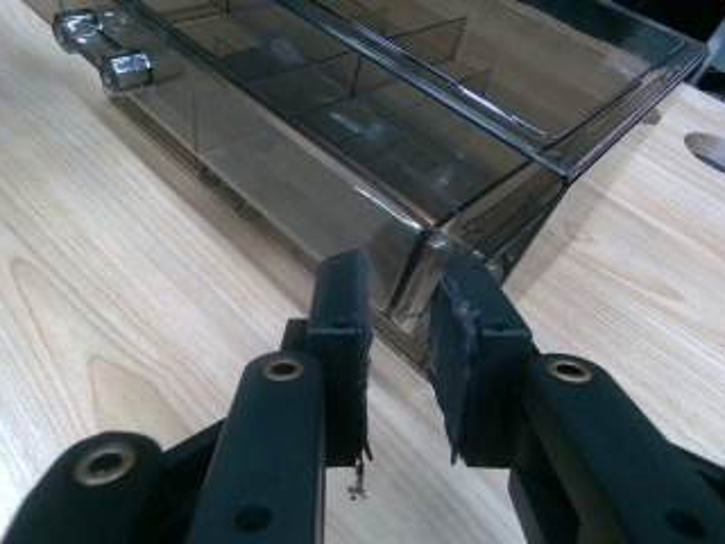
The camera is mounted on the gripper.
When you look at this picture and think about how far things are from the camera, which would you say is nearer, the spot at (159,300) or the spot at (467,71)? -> The spot at (159,300).
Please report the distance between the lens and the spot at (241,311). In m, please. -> 0.20 metres.
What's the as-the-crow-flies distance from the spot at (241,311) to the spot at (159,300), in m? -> 0.03 metres.
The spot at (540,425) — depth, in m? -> 0.07 metres.
